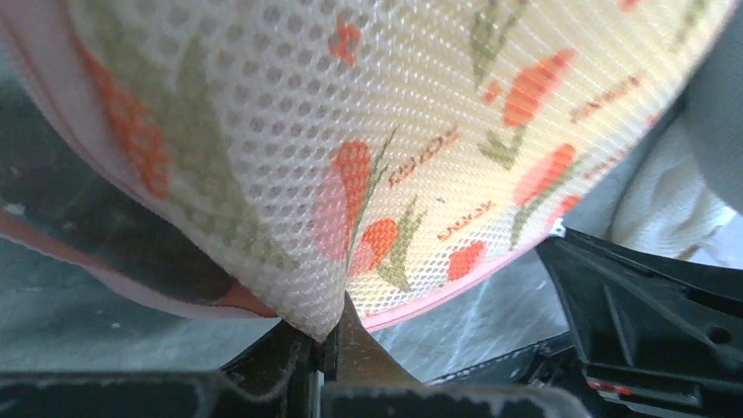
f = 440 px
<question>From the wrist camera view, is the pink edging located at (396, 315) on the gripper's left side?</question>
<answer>no</answer>
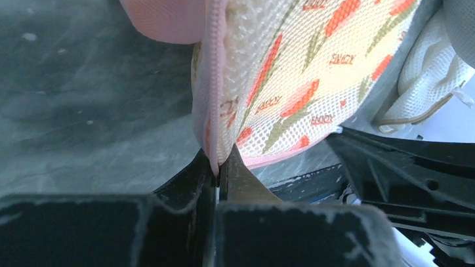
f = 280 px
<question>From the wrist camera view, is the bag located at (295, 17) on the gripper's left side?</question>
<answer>no</answer>
